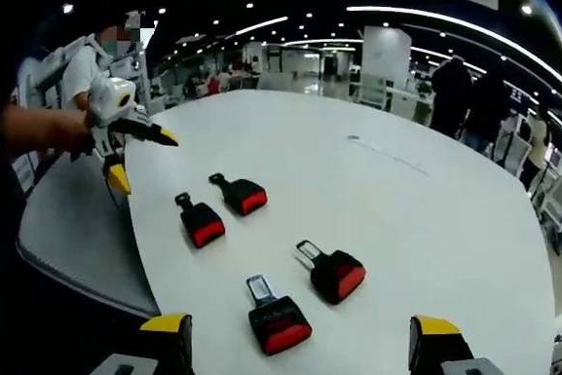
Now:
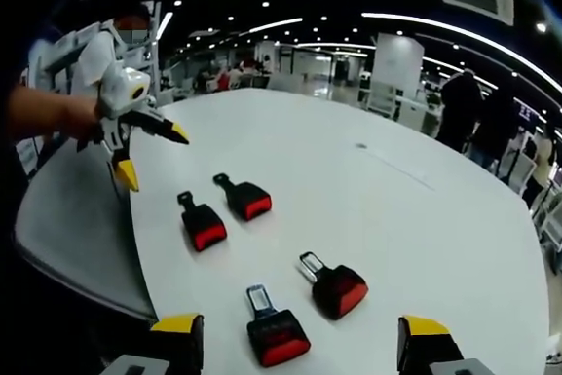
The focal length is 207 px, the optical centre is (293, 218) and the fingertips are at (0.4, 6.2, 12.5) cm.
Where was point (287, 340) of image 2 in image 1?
[289, 326]
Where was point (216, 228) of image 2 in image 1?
[214, 224]
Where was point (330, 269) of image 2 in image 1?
[327, 255]
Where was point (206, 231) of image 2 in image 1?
[204, 228]
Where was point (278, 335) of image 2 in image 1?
[280, 322]
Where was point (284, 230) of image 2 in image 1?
[281, 221]
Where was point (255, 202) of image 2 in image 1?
[250, 197]
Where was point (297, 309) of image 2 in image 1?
[297, 295]
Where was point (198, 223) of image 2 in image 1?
[196, 221]
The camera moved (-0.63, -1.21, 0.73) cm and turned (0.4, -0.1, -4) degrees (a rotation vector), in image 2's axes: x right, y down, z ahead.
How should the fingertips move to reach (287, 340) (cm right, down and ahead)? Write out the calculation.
Match in image 1: (289, 326)
Lens distortion: too large to triangulate
Depth by eye: about 17.0 cm
Right of the camera: about -0.5 cm
Down from the camera: about 11.4 cm
From the fingertips = (right, down, depth) - fingertips = (-0.5, 11.4, 17.0) - (0.4, 6.2, 12.5) = (-0.9, 5.2, 4.5) cm
Would closing now pinch that exact spot? no
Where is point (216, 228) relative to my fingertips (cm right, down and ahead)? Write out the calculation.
Match in image 1: (214, 224)
Lens distortion: small
With the camera's turn undone = (214, 224) rotated by (-0.4, 0.1, 4) degrees = (214, 220)
Shift in y = 220 - 228 = -8 px, too small to triangulate
Depth by eye: about 26.4 cm
Right of the camera: about -10.2 cm
Down from the camera: about 1.3 cm
From the fingertips = (right, down, depth) - fingertips = (-10.2, 1.3, 26.4) - (0.4, 6.2, 12.5) = (-10.6, -4.9, 13.9) cm
Would closing now pinch that exact spot? no
